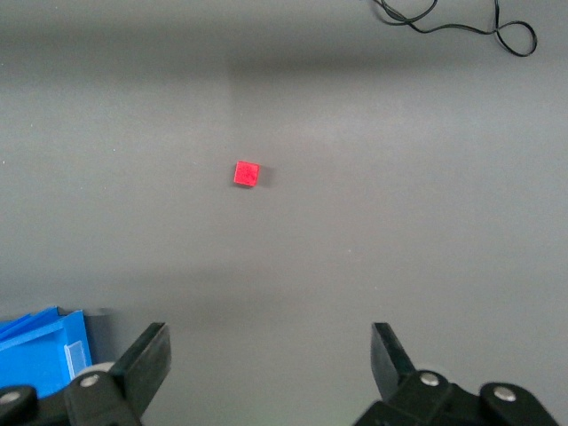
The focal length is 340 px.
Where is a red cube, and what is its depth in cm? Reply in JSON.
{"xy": [247, 170], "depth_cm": 59.8}
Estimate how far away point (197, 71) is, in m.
0.58
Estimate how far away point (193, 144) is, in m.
0.60
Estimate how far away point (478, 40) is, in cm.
57.5
